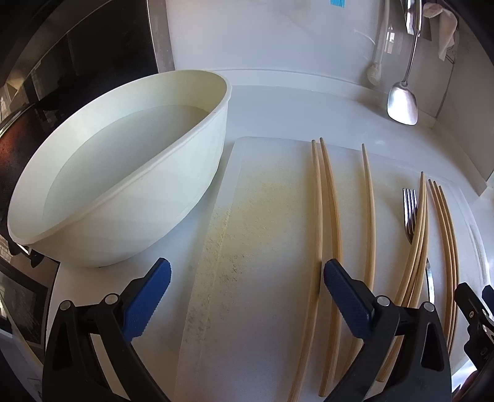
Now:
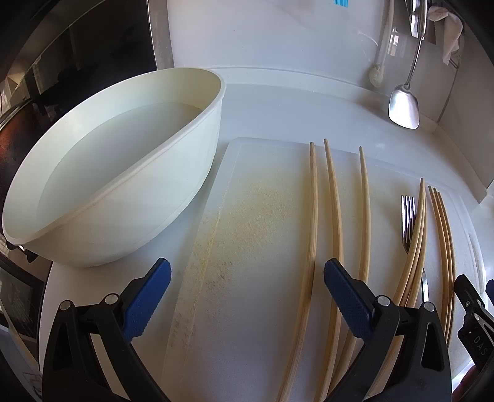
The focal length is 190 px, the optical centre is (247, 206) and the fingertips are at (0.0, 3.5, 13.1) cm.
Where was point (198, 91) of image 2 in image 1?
[203, 93]
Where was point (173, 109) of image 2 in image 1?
[178, 111]
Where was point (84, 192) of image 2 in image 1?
[89, 195]
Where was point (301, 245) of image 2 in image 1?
[309, 237]
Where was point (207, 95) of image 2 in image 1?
[213, 97]
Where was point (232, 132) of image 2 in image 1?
[238, 131]
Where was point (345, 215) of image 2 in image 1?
[349, 207]
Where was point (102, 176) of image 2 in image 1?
[108, 178]
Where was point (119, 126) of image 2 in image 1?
[123, 129]
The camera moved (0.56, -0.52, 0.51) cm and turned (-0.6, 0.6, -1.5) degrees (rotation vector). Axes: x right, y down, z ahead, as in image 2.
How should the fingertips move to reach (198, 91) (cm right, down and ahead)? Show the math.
In image 1: (203, 93)
Lens distortion: too large to triangulate
Depth ≈ 20.4 cm
Right of the camera ≈ -6.1 cm
Down from the camera ≈ -14.6 cm
From the fingertips = (right, down, depth) − fingertips = (-6.1, -14.6, 20.4) − (0.0, 3.5, 13.1) = (-6.1, -18.1, 7.3) cm
Between the fingers? no
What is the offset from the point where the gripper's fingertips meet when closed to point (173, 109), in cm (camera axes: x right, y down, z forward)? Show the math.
In image 1: (178, 111)
Lens distortion: too large to triangulate
Depth ≈ 22.5 cm
Right of the camera ≈ -10.2 cm
Down from the camera ≈ -13.5 cm
From the fingertips = (right, down, depth) − fingertips = (-10.2, -13.5, 22.5) − (0.0, 3.5, 13.1) = (-10.2, -17.0, 9.4) cm
Between the fingers? no
